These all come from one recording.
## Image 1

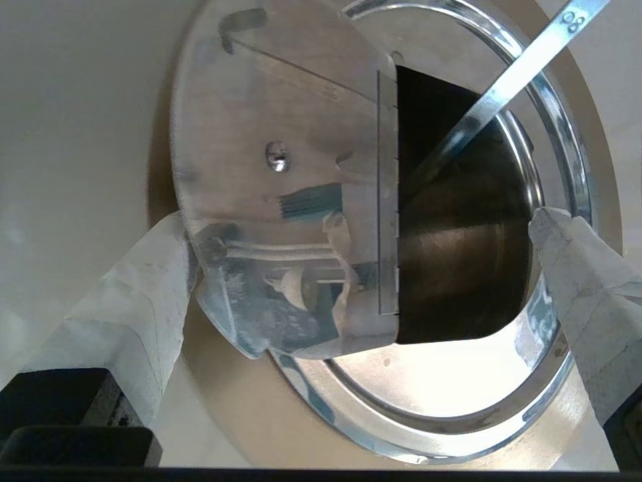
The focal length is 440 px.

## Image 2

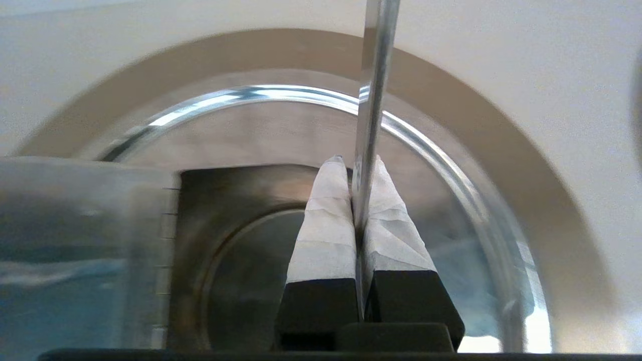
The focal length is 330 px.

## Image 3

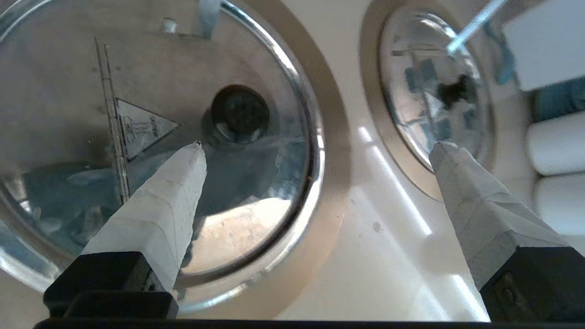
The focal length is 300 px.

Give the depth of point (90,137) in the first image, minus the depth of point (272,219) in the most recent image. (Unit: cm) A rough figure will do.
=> -9 centimeters.
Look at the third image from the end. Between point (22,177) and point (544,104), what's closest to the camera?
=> Point (22,177).
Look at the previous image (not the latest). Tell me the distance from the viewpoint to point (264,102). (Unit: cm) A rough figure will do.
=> 18 centimeters.
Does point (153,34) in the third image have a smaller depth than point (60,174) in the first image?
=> No.
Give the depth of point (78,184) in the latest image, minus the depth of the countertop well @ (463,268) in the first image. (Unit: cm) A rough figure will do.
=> -6 centimeters.
